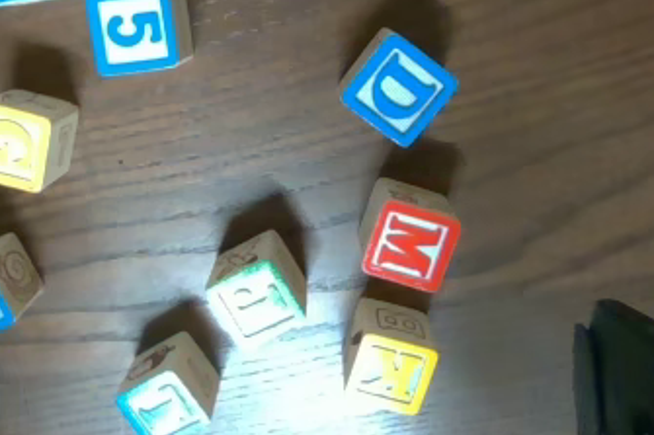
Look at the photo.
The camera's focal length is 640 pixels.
The camera is separated from the block at x=397, y=86 by 22.1 cm.
The width of the block at x=397, y=86 is 3.3 cm.
